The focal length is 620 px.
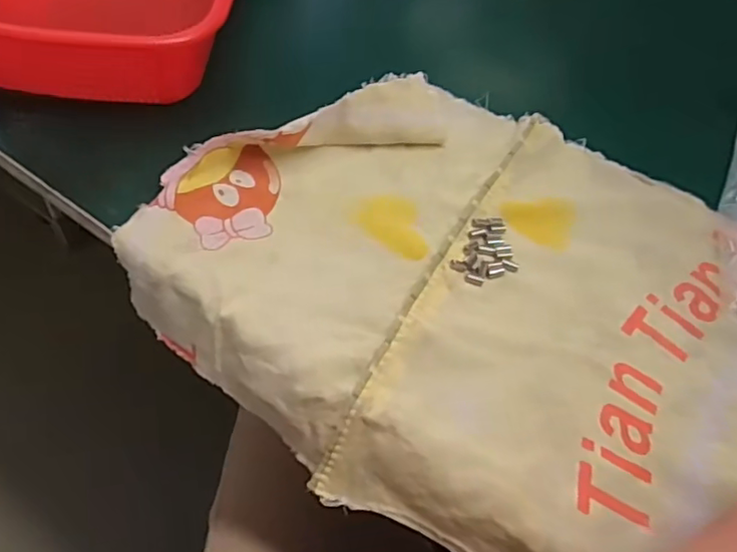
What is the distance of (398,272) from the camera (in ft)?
1.19

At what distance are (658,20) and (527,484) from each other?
750 mm

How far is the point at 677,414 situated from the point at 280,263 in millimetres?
222

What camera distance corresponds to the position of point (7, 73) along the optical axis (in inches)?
14.97

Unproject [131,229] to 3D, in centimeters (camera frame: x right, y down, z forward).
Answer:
(-14.3, -2.8, 35.5)

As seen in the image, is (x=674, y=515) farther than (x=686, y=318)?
No

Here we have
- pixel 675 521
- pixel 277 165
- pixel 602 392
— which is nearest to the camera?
pixel 675 521

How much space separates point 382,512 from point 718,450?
0.17 meters

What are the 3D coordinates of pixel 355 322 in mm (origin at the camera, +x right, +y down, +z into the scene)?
(-8, 25, 340)

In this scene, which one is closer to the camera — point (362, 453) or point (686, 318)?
point (362, 453)

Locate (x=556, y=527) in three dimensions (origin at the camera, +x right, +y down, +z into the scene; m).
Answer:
(0.083, 0.114, 0.302)

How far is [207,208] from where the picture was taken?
37.2 cm

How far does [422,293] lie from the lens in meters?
0.36

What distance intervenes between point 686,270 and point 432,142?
174 millimetres

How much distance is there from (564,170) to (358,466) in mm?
242

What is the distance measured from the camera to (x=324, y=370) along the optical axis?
32.4 centimetres

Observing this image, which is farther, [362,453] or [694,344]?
[694,344]

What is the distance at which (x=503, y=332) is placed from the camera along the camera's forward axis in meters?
0.35

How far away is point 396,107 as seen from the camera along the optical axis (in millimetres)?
406

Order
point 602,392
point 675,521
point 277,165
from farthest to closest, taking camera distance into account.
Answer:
1. point 277,165
2. point 602,392
3. point 675,521

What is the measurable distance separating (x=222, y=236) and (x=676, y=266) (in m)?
0.28

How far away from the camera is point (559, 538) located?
0.30 metres

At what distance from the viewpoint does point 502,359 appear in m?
0.34
